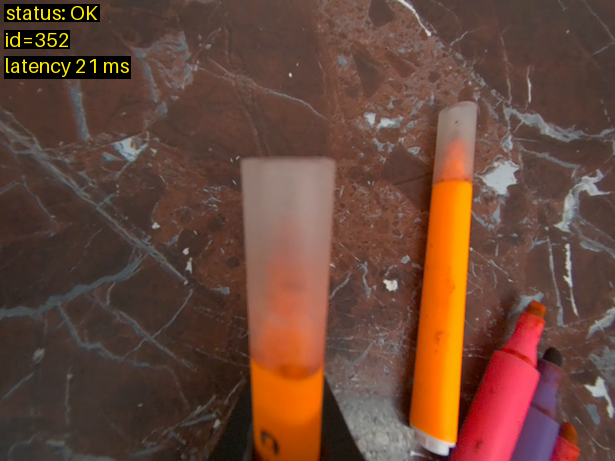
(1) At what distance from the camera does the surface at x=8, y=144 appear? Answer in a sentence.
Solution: I'd estimate 9.3 cm.
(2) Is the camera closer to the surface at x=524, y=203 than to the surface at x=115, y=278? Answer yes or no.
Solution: No
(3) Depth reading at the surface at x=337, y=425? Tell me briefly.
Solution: Maybe 6.7 cm.
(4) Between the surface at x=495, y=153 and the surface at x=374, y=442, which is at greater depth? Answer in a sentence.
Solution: The surface at x=495, y=153 is further.
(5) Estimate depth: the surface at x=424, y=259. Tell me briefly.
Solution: 12.2 cm or so.
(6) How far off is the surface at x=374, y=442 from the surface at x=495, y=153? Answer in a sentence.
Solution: It comes to 13.8 cm.
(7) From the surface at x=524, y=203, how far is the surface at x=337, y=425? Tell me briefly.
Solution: Close to 13.5 cm.
